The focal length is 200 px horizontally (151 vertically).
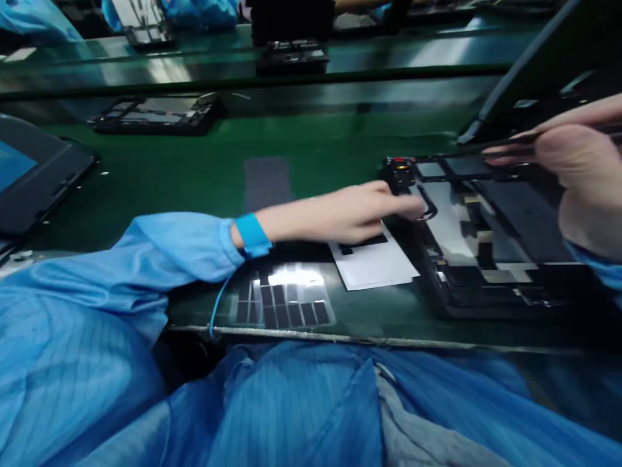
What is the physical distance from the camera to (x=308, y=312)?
0.660 ft

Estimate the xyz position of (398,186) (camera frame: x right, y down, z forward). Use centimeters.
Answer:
(10.3, -7.7, 27.0)

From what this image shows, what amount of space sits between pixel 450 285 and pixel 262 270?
17.6 centimetres

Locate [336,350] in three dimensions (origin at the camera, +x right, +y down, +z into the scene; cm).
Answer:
(2.2, 14.6, 19.6)

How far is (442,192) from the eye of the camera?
10.85 inches

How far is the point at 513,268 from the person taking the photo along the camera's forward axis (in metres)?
0.221

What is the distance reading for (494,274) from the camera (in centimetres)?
21.5

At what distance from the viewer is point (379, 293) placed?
21.9cm

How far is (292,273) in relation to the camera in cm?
22.2

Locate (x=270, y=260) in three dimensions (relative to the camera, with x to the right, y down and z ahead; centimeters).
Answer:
(-4.7, 4.1, 22.6)

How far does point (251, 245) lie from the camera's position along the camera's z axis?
16.0 cm

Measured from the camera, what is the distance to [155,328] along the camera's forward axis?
0.160m

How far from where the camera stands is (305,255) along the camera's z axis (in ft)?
0.762
